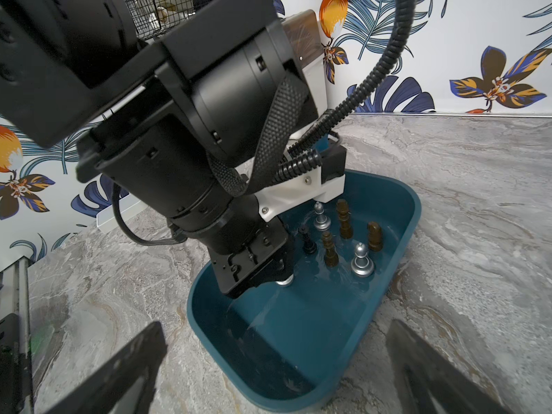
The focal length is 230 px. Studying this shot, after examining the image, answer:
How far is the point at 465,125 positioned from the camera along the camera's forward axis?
0.416 meters

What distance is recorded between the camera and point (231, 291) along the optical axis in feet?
0.583

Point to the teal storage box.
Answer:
(411, 218)

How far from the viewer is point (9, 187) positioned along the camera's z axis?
0.498 metres

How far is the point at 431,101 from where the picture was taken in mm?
492

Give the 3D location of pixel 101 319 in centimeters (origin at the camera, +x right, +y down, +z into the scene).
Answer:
(-24.8, 15.0, 33.4)

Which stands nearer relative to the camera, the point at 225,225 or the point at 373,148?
the point at 225,225

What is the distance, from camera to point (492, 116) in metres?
0.418

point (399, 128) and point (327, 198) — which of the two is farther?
point (399, 128)

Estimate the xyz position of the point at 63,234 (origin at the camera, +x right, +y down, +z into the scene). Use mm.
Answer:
(-521, 62, 572)

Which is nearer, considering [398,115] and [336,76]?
[398,115]

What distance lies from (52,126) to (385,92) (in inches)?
24.18

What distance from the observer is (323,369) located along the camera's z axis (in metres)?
0.213

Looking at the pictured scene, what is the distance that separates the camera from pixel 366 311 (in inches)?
6.98

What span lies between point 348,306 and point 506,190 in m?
0.256

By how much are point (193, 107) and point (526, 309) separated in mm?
304

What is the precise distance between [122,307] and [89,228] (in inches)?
12.23

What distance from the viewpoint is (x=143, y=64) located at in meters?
0.100
